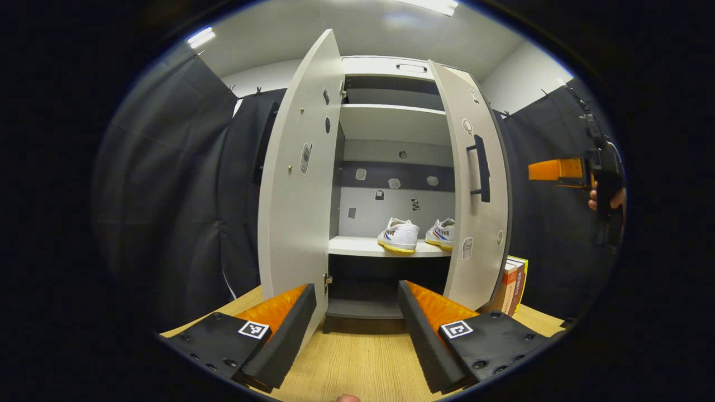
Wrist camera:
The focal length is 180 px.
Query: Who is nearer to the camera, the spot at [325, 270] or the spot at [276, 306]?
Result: spot at [276, 306]
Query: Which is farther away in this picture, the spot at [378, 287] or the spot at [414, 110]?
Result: spot at [378, 287]
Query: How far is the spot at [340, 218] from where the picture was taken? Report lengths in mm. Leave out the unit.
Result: 719
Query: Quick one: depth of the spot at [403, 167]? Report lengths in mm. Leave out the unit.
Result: 707
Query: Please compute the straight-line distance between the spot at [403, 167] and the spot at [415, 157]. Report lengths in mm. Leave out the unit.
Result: 75
